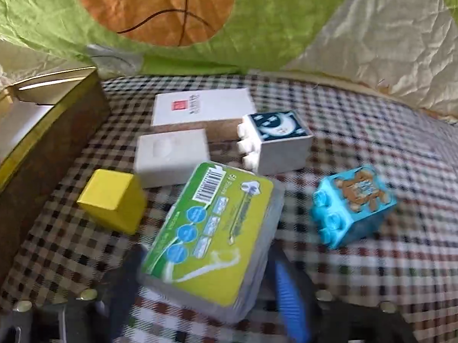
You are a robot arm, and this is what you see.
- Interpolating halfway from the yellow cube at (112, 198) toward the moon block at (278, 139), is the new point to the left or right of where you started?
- right
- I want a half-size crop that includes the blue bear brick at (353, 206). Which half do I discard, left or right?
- left
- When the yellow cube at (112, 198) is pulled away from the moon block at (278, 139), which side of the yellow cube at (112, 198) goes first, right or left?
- left
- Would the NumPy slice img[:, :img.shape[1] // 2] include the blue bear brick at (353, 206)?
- no
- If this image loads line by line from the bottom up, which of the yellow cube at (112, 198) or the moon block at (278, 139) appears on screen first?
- the yellow cube
